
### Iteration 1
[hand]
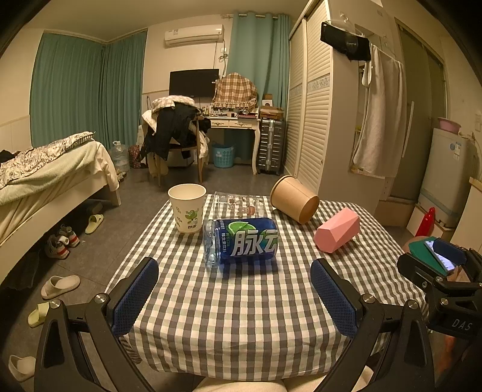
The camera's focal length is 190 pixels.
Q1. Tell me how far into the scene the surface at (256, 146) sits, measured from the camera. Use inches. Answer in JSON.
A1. {"answer_in": 85.8}


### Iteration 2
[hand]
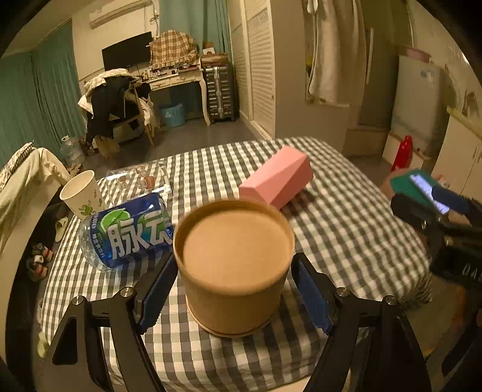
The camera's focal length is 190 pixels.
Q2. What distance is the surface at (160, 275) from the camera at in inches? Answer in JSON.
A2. {"answer_in": 3.4}

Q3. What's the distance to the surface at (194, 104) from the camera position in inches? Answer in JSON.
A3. {"answer_in": 84.0}

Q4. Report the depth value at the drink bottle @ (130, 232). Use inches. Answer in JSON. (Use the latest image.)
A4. {"answer_in": 6.5}

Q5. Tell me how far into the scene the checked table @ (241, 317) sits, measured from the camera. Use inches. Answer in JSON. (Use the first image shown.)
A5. {"answer_in": 7.9}

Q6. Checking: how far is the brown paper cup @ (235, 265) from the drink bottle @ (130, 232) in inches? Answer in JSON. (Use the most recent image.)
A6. {"answer_in": 4.8}

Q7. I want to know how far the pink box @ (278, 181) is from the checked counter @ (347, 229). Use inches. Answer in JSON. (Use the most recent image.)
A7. {"answer_in": 4.3}

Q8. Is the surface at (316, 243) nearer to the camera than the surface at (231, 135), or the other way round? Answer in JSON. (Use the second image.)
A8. {"answer": "surface at (316, 243)"}

